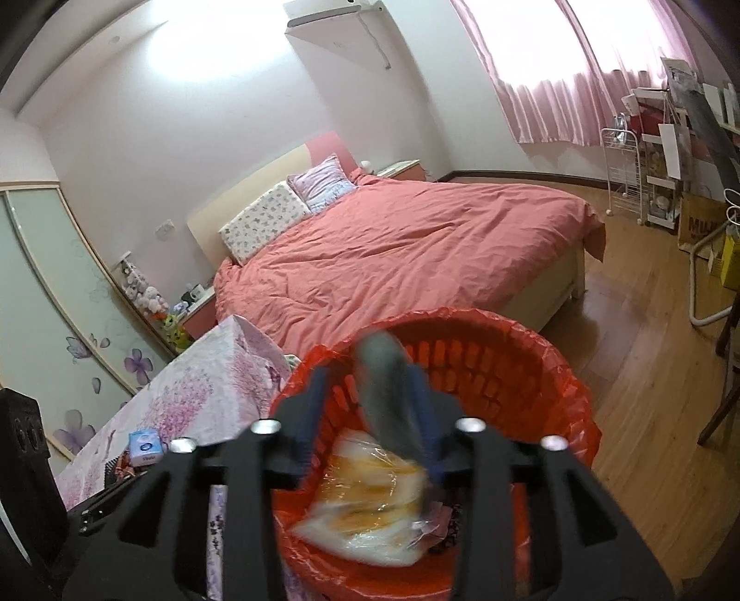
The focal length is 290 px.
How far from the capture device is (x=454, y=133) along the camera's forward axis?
246.1cm

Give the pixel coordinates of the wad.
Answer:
(389, 393)

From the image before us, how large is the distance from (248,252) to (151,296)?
0.932 m

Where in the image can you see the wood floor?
(648, 370)

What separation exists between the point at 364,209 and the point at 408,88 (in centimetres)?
183.1

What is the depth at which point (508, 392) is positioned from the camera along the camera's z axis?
25.1 centimetres

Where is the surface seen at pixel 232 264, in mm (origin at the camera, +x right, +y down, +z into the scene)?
(-1048, -291, 2001)

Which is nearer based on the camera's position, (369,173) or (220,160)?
(220,160)

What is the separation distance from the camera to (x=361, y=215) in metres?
1.547

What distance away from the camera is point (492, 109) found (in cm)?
189.6

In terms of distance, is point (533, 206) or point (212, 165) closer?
point (533, 206)

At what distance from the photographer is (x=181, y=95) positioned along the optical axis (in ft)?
4.926

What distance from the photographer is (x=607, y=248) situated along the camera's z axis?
3.634 ft

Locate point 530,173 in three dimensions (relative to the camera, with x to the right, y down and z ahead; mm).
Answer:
(1404, -1131, 2036)

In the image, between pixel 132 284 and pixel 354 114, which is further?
pixel 354 114

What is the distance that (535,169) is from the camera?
1.974 metres

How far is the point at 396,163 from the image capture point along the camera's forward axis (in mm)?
2538

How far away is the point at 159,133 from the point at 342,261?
2.048 m

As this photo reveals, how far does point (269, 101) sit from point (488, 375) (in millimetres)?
2572
